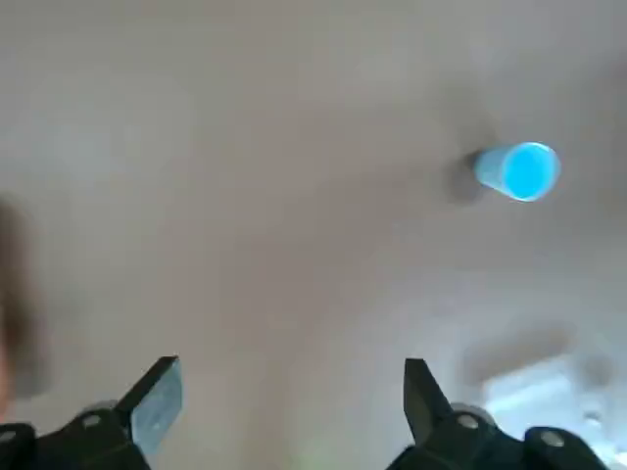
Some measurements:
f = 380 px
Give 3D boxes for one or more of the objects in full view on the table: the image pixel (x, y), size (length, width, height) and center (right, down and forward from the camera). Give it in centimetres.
1. blue cup: [526, 171], [8.6, 7.7, 8.0], [28.5, -9.6, 55.0] cm

